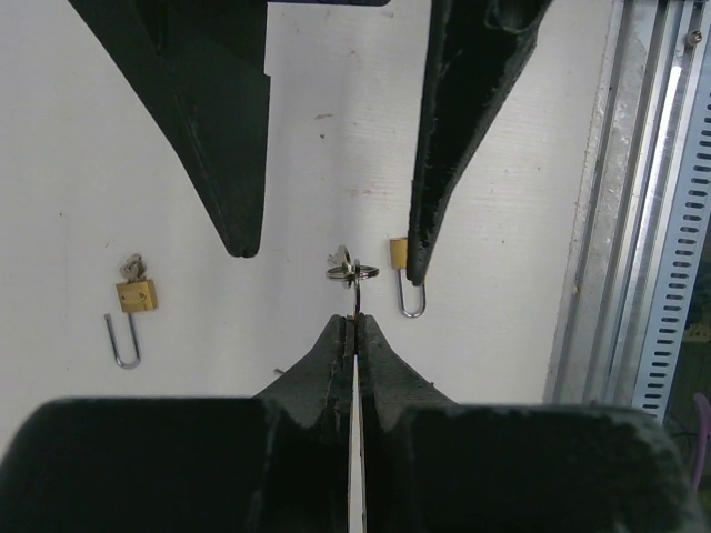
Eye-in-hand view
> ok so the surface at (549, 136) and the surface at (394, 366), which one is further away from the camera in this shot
The surface at (549, 136)
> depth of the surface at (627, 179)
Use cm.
Roughly 38.9 cm
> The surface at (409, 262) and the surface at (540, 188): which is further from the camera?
The surface at (540, 188)
